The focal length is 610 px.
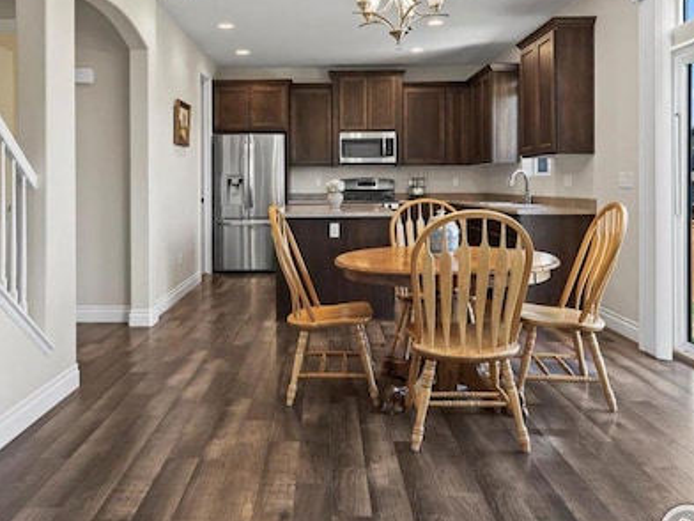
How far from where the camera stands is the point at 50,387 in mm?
2941

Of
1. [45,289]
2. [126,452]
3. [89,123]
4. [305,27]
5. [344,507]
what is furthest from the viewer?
[305,27]

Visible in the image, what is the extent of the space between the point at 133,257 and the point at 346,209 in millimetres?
1845

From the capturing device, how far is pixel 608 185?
4.63 metres

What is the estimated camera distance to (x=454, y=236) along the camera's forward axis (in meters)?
3.00

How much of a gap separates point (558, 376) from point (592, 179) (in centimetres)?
237

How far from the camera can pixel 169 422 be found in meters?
2.76

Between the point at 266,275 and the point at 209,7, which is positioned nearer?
the point at 209,7

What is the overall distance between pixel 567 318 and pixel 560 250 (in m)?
1.95

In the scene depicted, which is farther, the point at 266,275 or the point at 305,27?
the point at 266,275

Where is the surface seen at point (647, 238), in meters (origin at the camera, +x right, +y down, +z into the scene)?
(1.93, -0.15, 4.08)

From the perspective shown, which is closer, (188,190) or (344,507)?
(344,507)

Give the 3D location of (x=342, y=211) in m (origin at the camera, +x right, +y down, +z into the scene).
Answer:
(-0.05, -0.42, 5.12)

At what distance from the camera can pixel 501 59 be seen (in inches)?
284

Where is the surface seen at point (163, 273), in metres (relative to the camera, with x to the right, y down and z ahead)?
(-1.58, 0.11, 5.16)

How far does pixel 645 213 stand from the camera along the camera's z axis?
13.4ft

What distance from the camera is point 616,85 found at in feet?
14.6

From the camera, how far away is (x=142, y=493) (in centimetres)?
211

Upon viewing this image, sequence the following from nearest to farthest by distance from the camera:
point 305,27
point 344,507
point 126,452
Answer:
point 344,507 < point 126,452 < point 305,27

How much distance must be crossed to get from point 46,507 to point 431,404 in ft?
5.07

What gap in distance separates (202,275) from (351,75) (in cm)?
303

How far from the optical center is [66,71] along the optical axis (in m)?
3.10

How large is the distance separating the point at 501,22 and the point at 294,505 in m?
5.05
